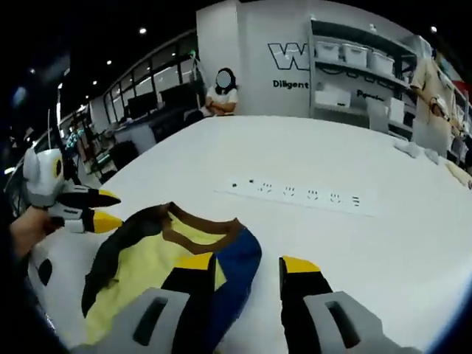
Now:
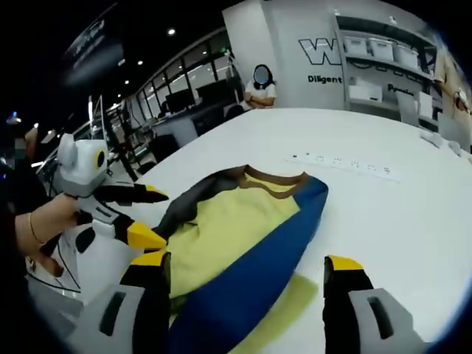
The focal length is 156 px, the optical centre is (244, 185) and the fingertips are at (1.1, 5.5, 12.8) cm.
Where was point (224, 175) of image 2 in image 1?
[148, 215]
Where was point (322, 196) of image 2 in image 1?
[253, 262]
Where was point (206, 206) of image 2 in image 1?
[129, 256]
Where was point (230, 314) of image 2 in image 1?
out of view
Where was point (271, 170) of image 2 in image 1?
[201, 209]
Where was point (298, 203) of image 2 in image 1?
[221, 267]
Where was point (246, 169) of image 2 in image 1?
[171, 208]
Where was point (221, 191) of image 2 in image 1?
[145, 236]
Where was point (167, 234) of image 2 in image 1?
[93, 291]
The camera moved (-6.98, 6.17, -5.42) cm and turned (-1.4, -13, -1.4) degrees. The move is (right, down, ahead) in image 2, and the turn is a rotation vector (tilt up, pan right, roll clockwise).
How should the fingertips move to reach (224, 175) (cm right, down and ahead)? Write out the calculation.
In image 1: (148, 215)
Lens distortion: too large to triangulate
Depth ≈ 31.3 cm
Right of the camera ≈ -3.9 cm
Down from the camera ≈ -1.8 cm
Offset = (right, down, depth) - fingertips = (-3.9, -1.8, 31.3) - (1.1, 5.5, 12.8) = (-5.0, -7.3, 18.5) cm
Is that point where the fingertips would close? no
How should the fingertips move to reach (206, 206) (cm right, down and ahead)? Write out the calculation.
In image 1: (129, 256)
Lens distortion: too large to triangulate
Depth ≈ 26.3 cm
Right of the camera ≈ -6.4 cm
Down from the camera ≈ 3.8 cm
Offset = (right, down, depth) - fingertips = (-6.4, 3.8, 26.3) - (1.1, 5.5, 12.8) = (-7.5, -1.7, 13.5) cm
Is that point where the fingertips would close? no
